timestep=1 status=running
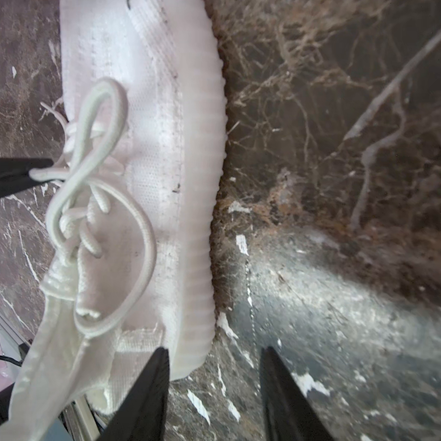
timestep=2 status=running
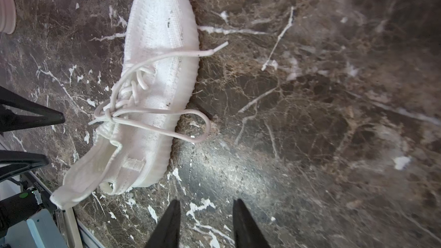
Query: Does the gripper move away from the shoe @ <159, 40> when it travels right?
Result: yes
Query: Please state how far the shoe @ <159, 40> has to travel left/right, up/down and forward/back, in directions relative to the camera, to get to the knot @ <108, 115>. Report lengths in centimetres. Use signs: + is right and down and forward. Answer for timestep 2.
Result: [-5.1, 7.5, -0.5]
